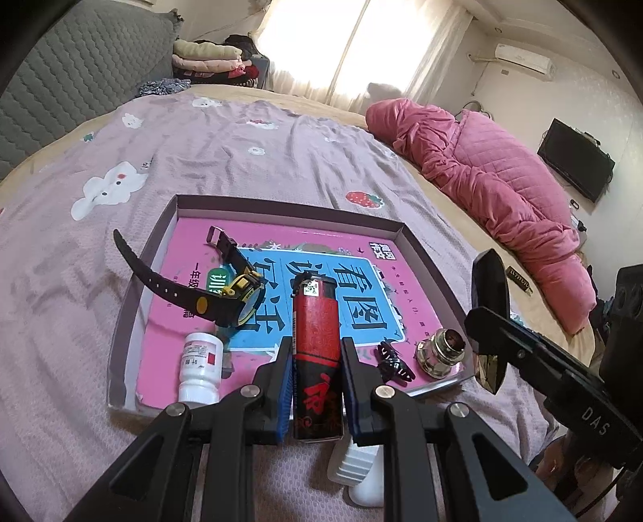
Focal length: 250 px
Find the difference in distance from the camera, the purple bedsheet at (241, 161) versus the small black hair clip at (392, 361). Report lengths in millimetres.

Roughly 201 mm

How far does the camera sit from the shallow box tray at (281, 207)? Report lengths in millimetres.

Roughly 279 mm

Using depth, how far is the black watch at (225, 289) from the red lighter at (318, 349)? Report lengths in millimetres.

Roughly 80 mm

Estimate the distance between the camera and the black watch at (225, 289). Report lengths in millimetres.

Roughly 151 mm

